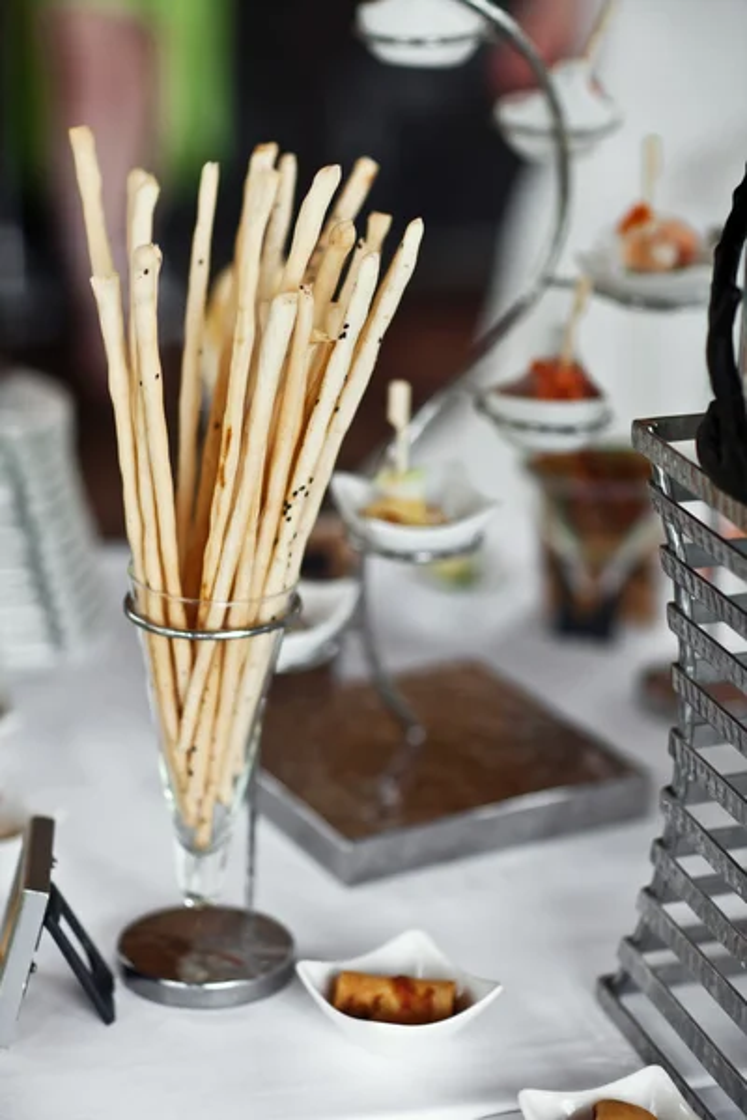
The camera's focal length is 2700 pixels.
Input: How distant is the tall glass holder at (x=211, y=928) from the glass vase at (x=208, y=717)? Roughly is fine.
Output: About 100 millimetres
Input: Say the depth of the breadstick at (x=120, y=398). Roughly is fine.
Output: About 979 millimetres
Input: Is the bundle of breadsticks at (x=245, y=441) located more distant from the camera compared to point (x=525, y=764)? (Y/N)
Output: N
Input: Depth reading at the glass vase at (x=208, y=717)? Roughly is fine.
Output: About 1010 millimetres
Input: How long would a straight line from the bundle of breadsticks at (x=245, y=441) to the breadstick at (x=120, y=398) be? Roughly is fine.
Output: About 48 millimetres
Input: depth of the tall glass holder at (x=211, y=928)
Roughly is fine.
Output: About 1061 millimetres
